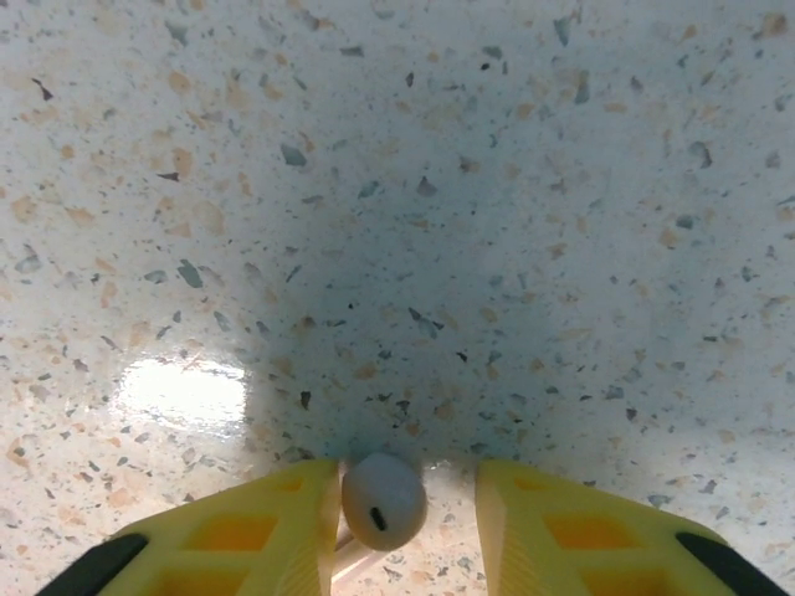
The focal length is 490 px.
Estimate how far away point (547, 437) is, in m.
0.090
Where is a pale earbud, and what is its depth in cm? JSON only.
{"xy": [385, 503], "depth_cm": 8.6}
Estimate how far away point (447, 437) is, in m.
0.091
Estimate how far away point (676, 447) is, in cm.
9.1
